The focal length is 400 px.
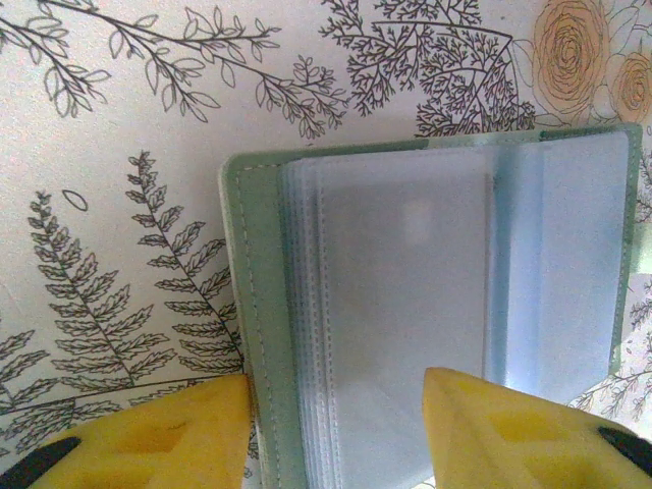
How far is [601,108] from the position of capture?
14.5cm

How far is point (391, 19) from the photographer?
0.102 meters

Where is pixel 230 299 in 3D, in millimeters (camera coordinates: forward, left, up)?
(95, 24, -13)

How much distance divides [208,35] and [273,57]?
15 millimetres

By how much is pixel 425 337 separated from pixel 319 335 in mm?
32

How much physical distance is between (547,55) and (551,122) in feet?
0.071

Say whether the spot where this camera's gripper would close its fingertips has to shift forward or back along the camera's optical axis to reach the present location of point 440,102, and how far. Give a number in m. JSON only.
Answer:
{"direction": "forward", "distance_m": 0.019}

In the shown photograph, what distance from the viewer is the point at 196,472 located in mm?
60

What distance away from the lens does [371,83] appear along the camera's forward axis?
102mm

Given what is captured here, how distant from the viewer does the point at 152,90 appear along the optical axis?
8.0 centimetres

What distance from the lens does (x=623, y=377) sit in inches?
7.34

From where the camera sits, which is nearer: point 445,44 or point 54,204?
point 54,204

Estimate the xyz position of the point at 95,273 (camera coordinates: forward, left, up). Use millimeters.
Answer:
(81, 48, -6)

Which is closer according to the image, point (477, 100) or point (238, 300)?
point (238, 300)

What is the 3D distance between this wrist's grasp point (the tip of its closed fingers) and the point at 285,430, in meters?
0.018

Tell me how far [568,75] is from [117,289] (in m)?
0.153

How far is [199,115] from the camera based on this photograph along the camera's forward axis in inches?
3.35

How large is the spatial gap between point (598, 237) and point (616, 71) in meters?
0.063

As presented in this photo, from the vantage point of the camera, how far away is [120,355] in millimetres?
86

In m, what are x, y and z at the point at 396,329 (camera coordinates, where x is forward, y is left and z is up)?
(0.102, -0.017, -0.022)

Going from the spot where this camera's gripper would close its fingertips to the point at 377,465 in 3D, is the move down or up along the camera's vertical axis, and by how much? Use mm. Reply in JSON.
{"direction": "down", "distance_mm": 26}

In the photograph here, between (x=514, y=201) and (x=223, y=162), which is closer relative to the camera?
(x=223, y=162)

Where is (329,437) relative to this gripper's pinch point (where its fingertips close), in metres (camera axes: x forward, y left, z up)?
(0.006, 0.002, -0.014)

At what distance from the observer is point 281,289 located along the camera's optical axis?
0.299ft

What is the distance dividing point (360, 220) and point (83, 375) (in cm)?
6.8
